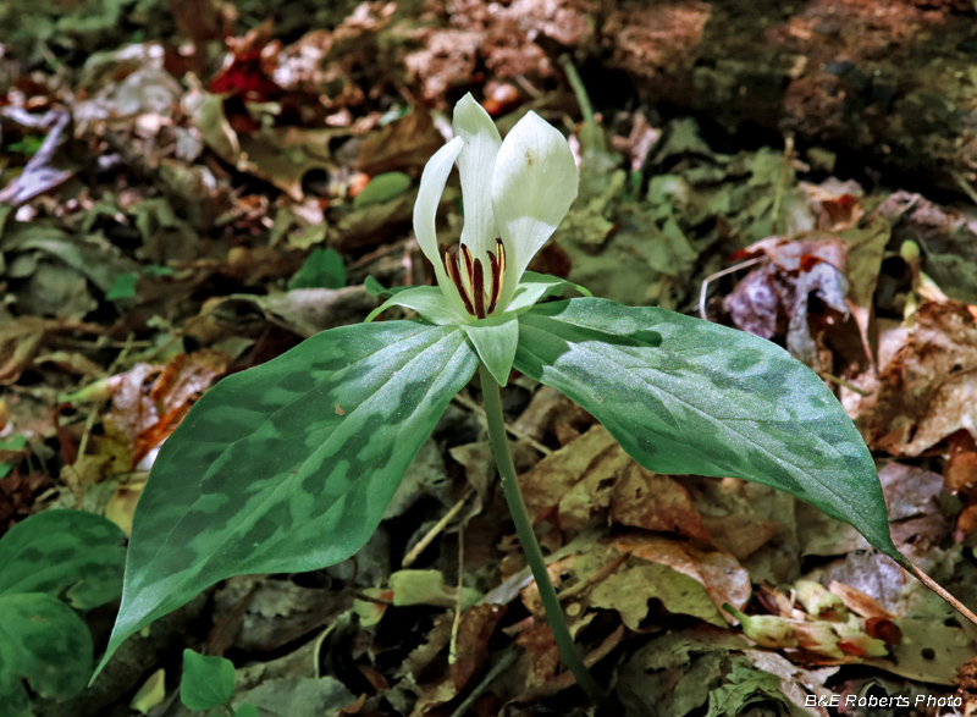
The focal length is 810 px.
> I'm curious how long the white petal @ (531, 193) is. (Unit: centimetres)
Best guess, 4.6 cm.
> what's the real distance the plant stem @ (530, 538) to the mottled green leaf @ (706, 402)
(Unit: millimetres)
Roughly 60 mm in a straight line.
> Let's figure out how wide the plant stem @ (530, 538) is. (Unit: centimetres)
Around 0.4 cm, I'd say.
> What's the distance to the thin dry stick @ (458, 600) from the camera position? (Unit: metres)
About 0.269 m.
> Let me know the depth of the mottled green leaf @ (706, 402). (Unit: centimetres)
The camera is 18.9 cm from the mottled green leaf @ (706, 402).
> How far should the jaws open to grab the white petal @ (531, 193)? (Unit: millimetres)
I'd put it at 20 mm.
